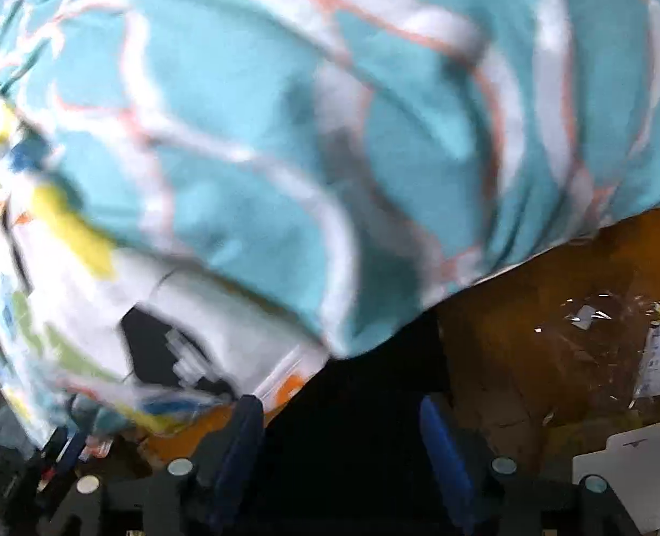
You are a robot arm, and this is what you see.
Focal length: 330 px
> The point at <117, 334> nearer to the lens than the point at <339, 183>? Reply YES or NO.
NO
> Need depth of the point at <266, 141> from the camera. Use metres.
0.100
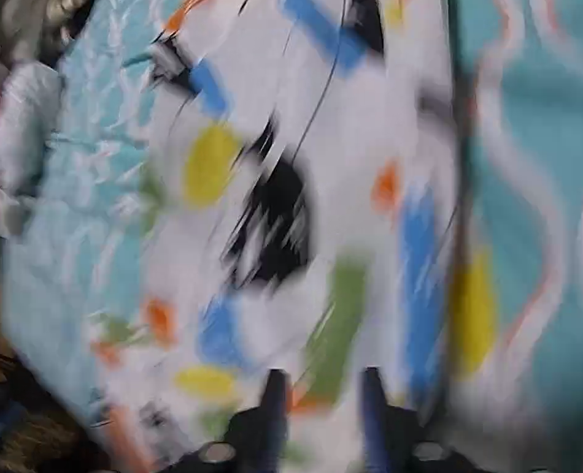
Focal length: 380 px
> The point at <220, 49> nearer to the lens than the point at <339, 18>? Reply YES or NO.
NO
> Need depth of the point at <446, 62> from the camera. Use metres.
0.172
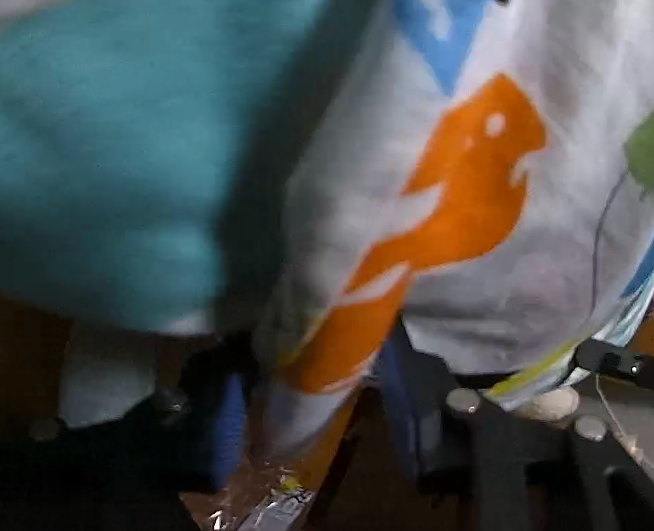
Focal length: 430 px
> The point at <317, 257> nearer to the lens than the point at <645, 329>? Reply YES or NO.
YES
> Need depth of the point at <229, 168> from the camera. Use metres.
0.060
